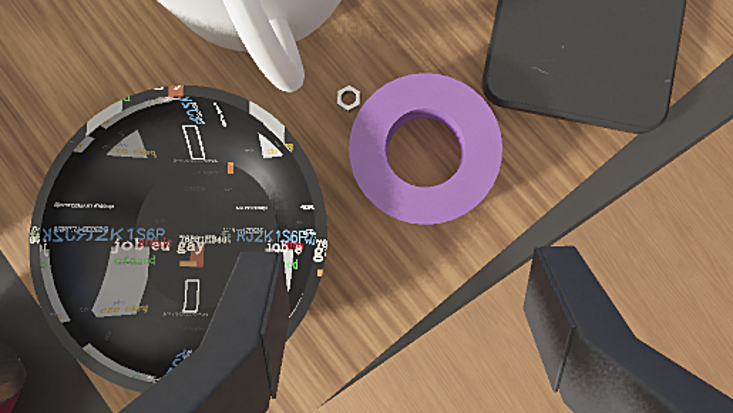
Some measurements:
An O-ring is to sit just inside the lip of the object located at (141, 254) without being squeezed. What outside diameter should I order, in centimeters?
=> 10.9
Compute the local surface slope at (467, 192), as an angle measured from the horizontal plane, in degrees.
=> 0
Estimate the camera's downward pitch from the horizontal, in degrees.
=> 84
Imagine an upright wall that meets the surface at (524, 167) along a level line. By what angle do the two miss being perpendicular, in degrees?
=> 0
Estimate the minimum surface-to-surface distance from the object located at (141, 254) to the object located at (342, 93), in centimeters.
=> 3.0
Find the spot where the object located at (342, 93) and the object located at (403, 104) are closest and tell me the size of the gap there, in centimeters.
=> 0.5
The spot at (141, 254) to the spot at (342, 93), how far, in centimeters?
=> 11.3
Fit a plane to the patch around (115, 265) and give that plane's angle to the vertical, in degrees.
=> 51
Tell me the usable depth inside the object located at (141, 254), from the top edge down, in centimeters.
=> 2.8
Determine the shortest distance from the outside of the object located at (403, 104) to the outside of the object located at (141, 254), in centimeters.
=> 1.5
